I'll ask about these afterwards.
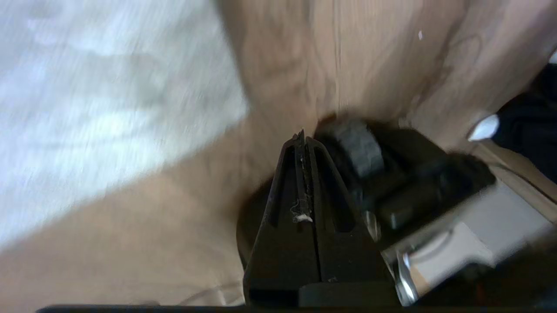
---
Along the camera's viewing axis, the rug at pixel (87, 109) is 11.1 inches out.
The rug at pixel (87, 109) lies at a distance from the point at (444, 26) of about 23.3 inches.
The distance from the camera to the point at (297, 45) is 14.8 inches.
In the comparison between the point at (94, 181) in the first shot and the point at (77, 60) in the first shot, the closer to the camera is the point at (77, 60) in the first shot.
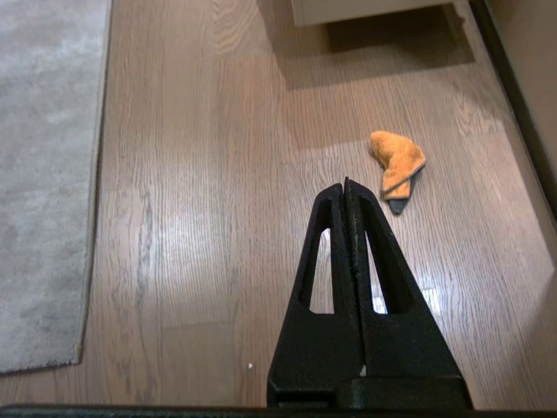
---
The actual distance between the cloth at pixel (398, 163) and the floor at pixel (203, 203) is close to 15.5 inches.
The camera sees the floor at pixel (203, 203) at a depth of 30.3 inches.
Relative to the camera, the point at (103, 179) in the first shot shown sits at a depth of 14.2 inches.
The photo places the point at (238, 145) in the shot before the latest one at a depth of 18.3 inches.
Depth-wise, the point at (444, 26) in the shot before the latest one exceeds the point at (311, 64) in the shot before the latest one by 3.9 inches.
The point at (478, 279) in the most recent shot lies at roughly 25.4 inches from the camera.
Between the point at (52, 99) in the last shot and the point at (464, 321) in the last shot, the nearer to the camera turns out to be the point at (464, 321) in the last shot.
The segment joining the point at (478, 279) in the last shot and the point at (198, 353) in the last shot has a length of 20.4 inches.
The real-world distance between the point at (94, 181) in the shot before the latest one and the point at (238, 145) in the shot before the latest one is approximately 8.2 inches.
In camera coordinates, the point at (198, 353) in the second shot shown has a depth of 26.4 inches.
